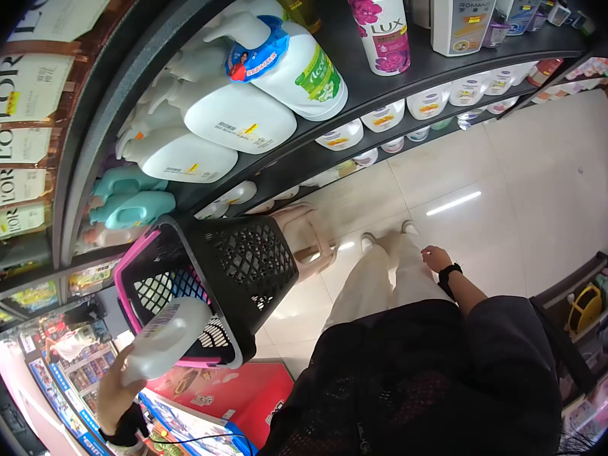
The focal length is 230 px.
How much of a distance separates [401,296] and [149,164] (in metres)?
0.589

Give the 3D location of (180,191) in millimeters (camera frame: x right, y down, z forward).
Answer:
(-319, -97, 542)

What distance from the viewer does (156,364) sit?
0.882 feet

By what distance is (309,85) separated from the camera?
9.96 inches

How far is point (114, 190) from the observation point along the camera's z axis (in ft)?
1.308

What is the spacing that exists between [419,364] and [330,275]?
1079 mm

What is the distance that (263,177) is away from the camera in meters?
0.823

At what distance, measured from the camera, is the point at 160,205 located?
504mm

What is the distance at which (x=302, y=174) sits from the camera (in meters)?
0.789

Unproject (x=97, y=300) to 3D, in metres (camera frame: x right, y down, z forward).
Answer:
(-1.682, 0.573, 1.257)

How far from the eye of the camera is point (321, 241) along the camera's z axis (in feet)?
3.930

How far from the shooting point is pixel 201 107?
0.242 metres

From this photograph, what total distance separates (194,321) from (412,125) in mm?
770

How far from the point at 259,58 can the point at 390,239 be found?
114.0 centimetres

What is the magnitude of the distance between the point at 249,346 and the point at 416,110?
0.724 metres

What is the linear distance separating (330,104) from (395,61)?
0.420ft

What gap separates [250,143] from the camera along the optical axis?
35.5 centimetres

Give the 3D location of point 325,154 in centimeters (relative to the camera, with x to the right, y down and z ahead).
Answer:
(6.9, -24.0, 73.4)
